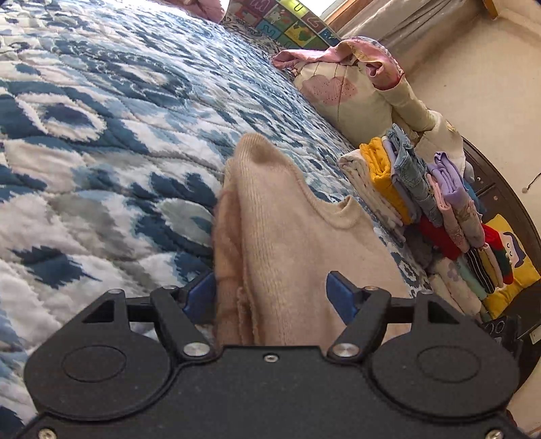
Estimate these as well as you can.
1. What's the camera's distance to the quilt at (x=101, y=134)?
15.3 cm
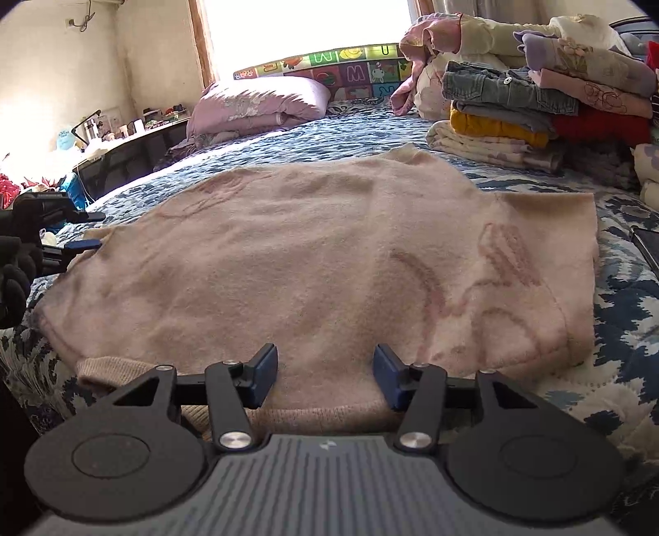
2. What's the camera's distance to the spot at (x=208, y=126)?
129.1 cm
